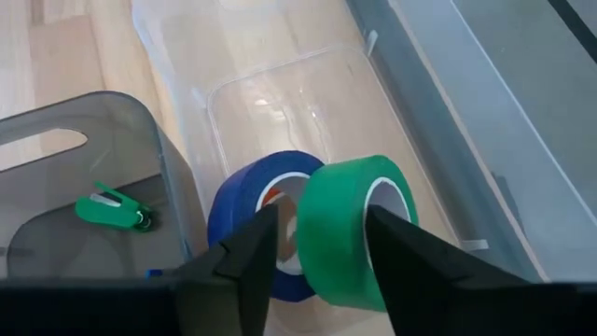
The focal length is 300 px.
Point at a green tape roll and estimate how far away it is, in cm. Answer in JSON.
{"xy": [347, 233], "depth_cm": 10.1}
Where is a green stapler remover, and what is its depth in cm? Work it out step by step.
Position in the image: (115, 207)
Edge pixels: (83, 197), (149, 228)
Apparent size = √((149 - 83)² + (228 - 197)²) = 73 px
Actual size ≈ 4.0 cm
Depth = focal length × actual size / apparent size = 300 × 4.0 / 73 = 16.4 cm
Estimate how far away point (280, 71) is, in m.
0.218
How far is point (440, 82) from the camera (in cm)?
20.5
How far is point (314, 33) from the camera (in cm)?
22.6
